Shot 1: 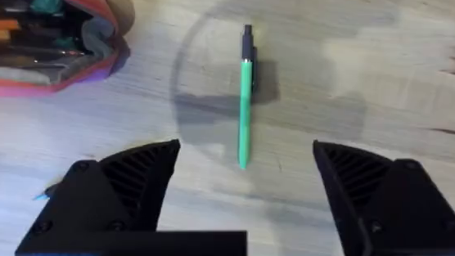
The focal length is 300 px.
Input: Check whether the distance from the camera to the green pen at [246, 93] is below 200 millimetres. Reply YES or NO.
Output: NO.
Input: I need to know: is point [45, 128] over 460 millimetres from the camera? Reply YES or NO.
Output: NO.
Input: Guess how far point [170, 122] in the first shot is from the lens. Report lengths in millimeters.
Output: 313
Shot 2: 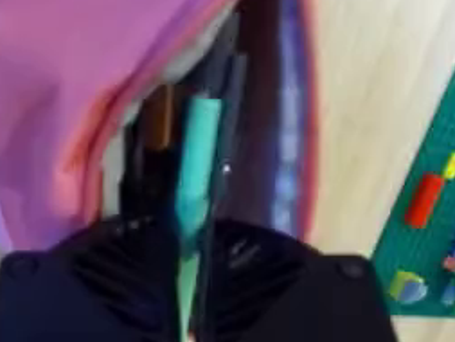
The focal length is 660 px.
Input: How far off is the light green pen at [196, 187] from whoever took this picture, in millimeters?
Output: 185
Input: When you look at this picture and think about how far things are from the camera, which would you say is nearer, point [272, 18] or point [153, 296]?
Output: point [153, 296]
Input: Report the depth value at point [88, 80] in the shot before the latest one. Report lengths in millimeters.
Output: 288
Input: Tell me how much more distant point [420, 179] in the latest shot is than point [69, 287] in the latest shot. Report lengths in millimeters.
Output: 250
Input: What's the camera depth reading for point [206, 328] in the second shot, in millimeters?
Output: 148
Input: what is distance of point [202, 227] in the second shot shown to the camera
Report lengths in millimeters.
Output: 181
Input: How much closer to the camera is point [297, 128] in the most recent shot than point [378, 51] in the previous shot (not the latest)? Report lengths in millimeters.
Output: 79
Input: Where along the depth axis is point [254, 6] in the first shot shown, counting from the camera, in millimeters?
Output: 276
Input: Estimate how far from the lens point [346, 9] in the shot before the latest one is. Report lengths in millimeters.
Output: 274
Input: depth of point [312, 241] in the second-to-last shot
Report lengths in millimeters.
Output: 357
